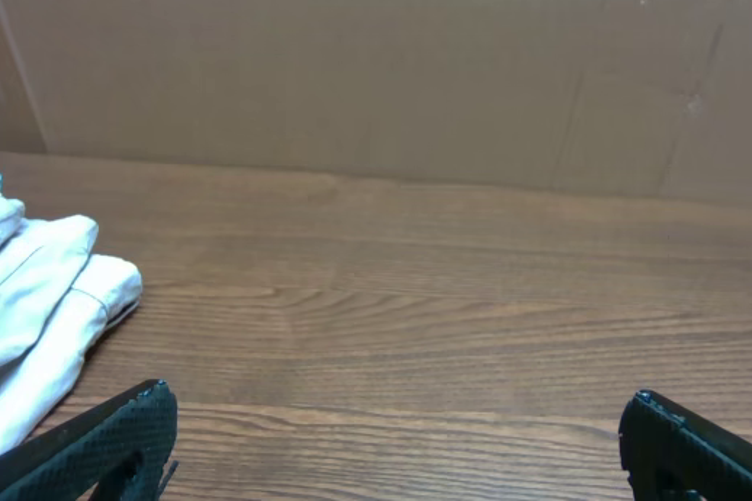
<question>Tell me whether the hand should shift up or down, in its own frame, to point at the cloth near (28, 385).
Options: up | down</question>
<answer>down</answer>
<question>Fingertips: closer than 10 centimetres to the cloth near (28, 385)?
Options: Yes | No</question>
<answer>No</answer>
